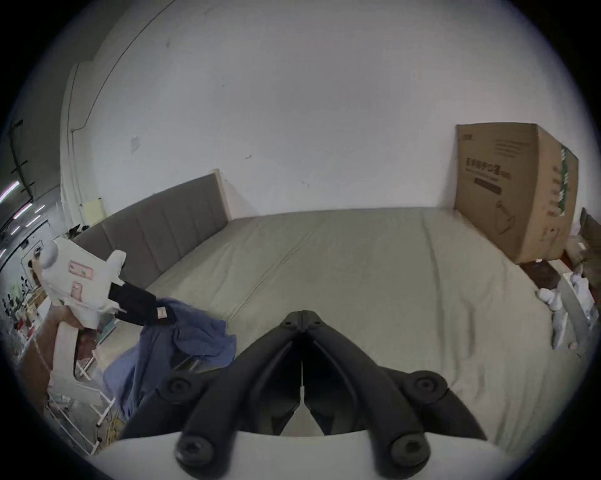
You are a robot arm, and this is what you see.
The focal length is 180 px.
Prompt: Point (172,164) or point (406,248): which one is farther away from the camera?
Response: point (172,164)

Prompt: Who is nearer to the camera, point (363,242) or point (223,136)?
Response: point (363,242)

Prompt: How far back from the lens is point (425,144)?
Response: around 70.5 cm

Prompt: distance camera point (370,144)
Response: around 80.2 cm

